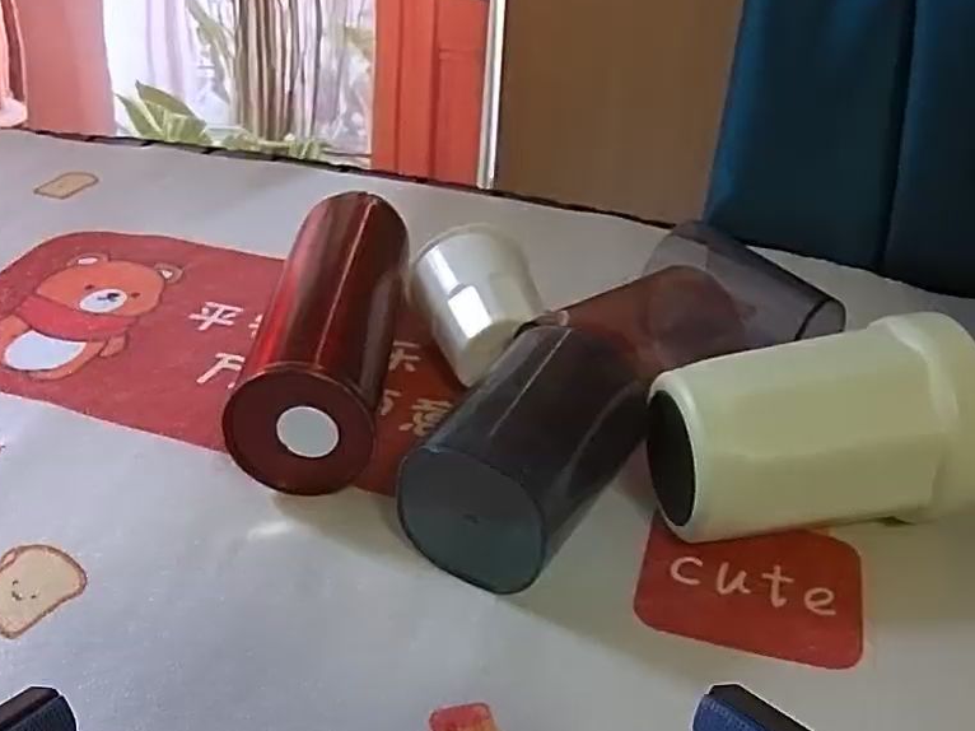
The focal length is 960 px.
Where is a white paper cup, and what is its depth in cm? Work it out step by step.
Position in the image: (475, 288)
Edge pixels: (431, 323), (529, 272)
Span in pixels = √((529 − 431)² + (323 − 272)²) = 110 px
True span ≈ 5.4 cm
Distance = focal length × true span / span in pixels = 960 × 5.4 / 110 = 47.1 cm
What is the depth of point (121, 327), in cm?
50.2
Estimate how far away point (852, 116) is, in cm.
52.3
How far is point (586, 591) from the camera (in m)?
0.357
